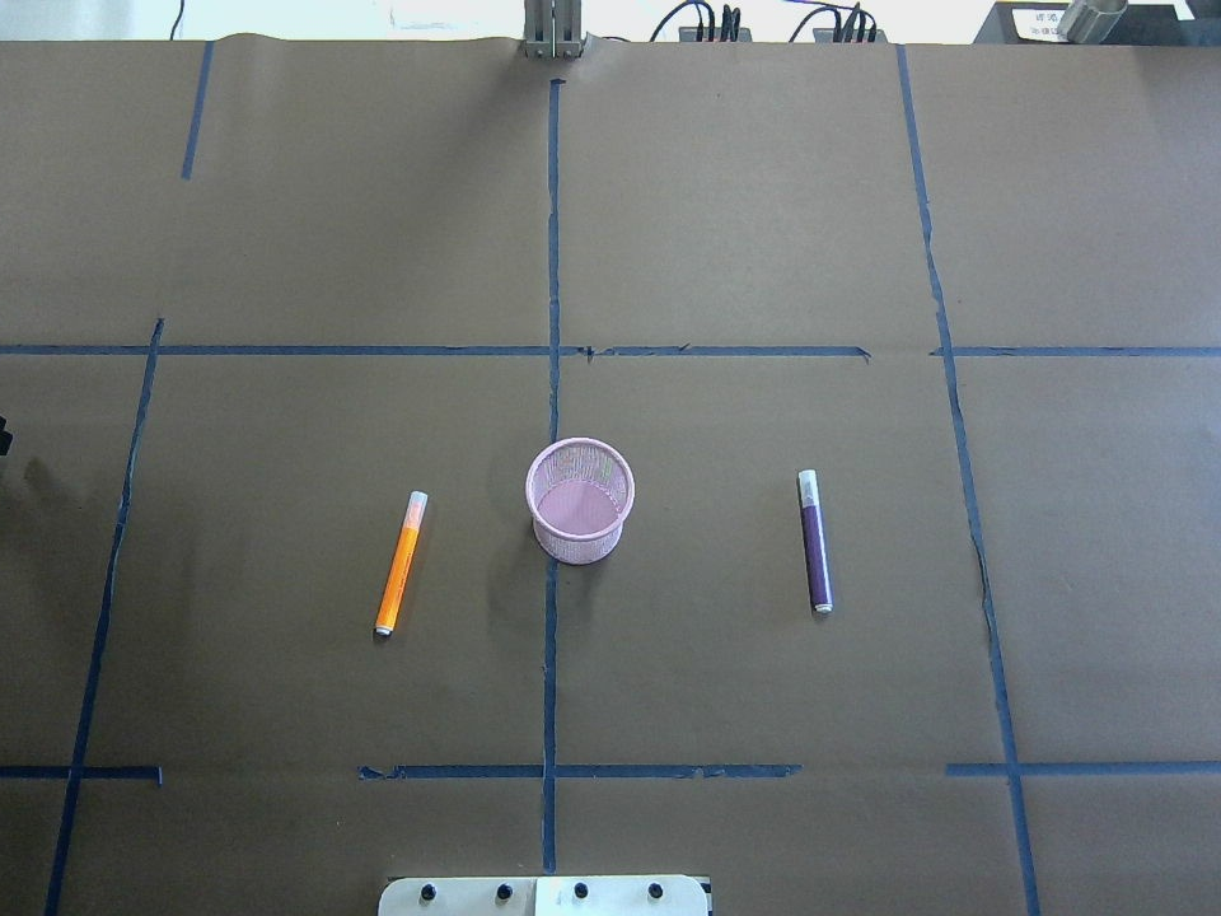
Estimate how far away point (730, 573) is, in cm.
81.8
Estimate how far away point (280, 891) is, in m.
0.720
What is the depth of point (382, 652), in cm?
79.2
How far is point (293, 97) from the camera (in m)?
1.015
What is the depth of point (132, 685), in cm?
77.9
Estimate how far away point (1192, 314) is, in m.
0.924
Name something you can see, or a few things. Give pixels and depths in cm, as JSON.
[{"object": "aluminium frame post", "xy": [553, 28], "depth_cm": 98.9}]
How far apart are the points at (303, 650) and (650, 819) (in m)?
0.335
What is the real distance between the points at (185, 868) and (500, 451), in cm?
44.2
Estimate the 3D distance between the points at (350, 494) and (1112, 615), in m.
0.714
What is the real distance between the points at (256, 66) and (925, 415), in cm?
82.7
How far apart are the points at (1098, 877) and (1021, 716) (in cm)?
13.4
